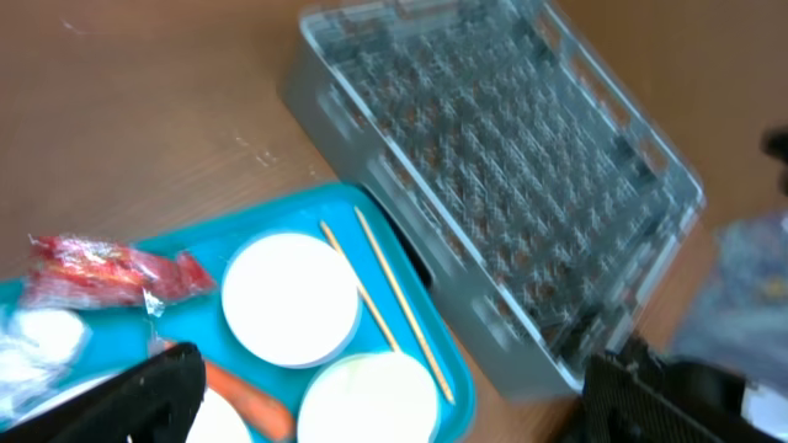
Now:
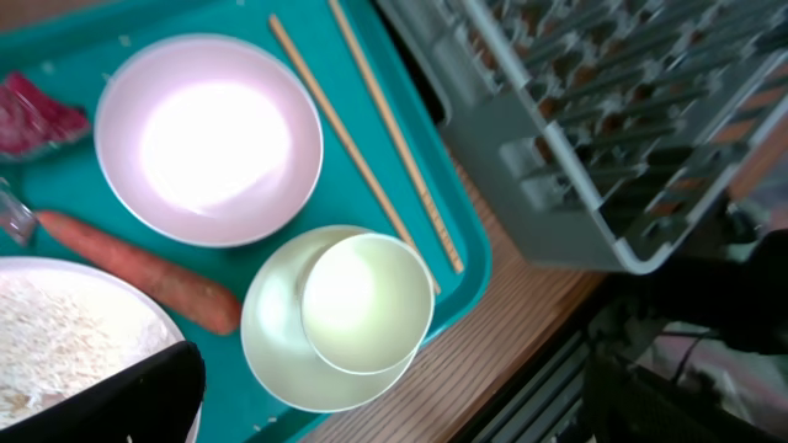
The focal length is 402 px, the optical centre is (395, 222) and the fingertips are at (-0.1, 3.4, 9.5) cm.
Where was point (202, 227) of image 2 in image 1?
[274, 352]
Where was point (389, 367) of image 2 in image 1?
out of view
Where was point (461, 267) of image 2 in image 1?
[451, 396]
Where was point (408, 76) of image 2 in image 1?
[407, 258]
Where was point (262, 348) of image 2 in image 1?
out of view
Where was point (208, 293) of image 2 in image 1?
[271, 405]
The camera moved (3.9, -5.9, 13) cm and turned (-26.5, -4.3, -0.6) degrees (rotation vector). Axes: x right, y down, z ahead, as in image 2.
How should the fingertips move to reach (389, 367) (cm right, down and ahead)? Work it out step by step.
Same point in image 1: out of view, so can't triangulate
Depth by eye ≈ 22.6 cm
Right of the camera = (x - centre x) · depth / focal length = (389 - 395) · 22.6 / 402 = -0.3 cm
Down from the camera = (y - centre y) · depth / focal length = (367 - 222) · 22.6 / 402 = 8.2 cm
Offset = (right, down, depth) - fingertips = (-0.3, 8.2, 22.6) - (-0.1, 3.4, 9.5) = (-0.2, 4.8, 13.1) cm
If I closed now, would that point be between the fingertips? no
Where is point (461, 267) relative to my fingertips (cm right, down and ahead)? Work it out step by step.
Same point in image 1: (451, 396)
Lens distortion: small
With the camera's turn undone = (451, 396) rotated by (26.5, 4.3, 0.6) degrees = (476, 202)
Disparity in y = 202 - 267 = -65 px
Pixels from centre = 202 - 222 = -20 px
Depth = (focal length · move down - pixels from centre · move ahead) / disparity = (402 · (-5.9) - (-20) · 13) / (-65) = (-2371.8 - (-260)) / (-65) = -2111.8 / (-65) = 32.5 cm
Right of the camera = (x - centre x) · depth / focal length = (461 - 395) · 32.5 / 402 = 5.3 cm
Down from the camera = (y - centre y) · depth / focal length = (267 - 222) · 32.5 / 402 = 3.6 cm
Offset = (right, down, depth) - fingertips = (5.3, 3.6, 32.5) - (-0.1, 3.4, 9.5) = (5.4, 0.2, 23.0) cm
If I closed now, would that point be between the fingertips? no
